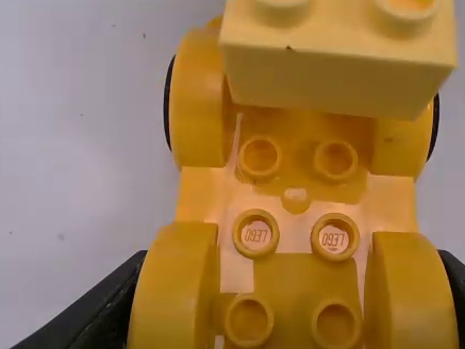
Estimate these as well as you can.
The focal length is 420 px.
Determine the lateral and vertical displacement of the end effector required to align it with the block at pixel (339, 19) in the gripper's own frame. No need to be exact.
0.01 metres right, 0.06 metres up
